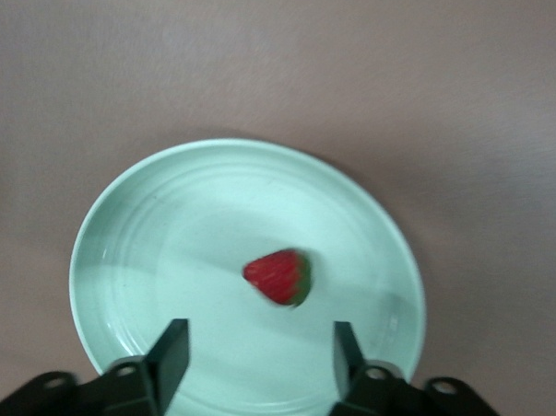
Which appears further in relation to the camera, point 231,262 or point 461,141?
point 231,262

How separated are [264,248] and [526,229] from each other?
14.4 centimetres

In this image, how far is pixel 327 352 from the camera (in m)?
0.218

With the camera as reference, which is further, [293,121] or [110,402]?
[293,121]

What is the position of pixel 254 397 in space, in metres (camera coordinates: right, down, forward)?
(-0.015, 0.125, 0.232)

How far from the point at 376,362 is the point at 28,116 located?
226 mm

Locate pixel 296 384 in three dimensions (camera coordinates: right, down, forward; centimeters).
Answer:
(1.2, 11.3, 22.6)

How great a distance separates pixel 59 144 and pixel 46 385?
15.4 cm

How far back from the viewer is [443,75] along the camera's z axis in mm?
175

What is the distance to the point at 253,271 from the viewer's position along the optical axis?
199mm

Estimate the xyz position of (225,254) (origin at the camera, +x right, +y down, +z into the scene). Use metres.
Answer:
(-0.031, 0.028, 0.211)

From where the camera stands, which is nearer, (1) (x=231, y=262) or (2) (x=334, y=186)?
(2) (x=334, y=186)

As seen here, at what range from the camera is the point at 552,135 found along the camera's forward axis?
176mm

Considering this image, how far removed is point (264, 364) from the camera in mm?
226

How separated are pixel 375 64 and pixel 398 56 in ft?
0.038

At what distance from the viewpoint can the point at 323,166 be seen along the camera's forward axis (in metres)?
0.169

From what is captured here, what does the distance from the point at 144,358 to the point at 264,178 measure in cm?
10.4

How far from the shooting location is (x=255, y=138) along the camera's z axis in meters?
0.195

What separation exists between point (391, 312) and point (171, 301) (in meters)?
0.133

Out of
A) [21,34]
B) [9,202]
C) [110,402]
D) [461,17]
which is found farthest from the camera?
[9,202]

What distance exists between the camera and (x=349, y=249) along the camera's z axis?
19.9 centimetres

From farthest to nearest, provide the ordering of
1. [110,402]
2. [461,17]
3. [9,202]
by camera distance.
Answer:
1. [9,202]
2. [461,17]
3. [110,402]

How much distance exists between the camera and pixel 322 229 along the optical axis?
0.653 feet
